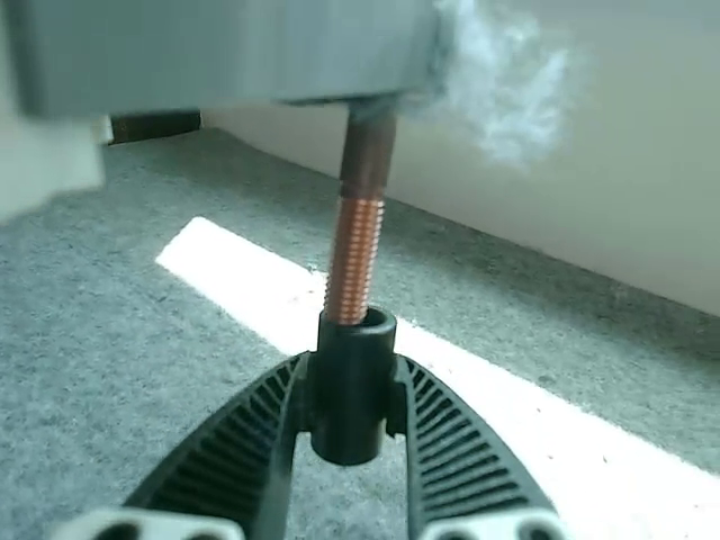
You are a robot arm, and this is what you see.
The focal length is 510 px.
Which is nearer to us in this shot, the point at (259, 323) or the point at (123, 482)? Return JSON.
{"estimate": "point at (123, 482)"}
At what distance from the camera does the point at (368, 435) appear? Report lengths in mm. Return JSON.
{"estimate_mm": 119}
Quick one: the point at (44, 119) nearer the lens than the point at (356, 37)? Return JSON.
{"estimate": true}
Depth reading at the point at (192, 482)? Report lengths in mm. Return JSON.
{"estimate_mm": 83}
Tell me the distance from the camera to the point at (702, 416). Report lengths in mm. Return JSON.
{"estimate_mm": 315}
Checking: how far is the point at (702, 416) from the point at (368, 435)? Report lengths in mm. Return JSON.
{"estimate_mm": 288}
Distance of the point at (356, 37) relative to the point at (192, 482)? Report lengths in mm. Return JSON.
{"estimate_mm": 74}
